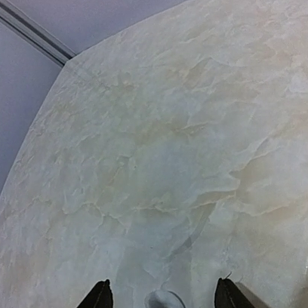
[INFO] the spot at (23, 22) → the spot at (151, 148) length (cm): 42.4
[INFO] the spot at (122, 211) → the spot at (104, 65) length (cm): 21.2
[INFO] the spot at (161, 12) → the spot at (266, 198) length (cm): 26.4
[INFO] the spot at (151, 148) distance from lens (cm): 17.4
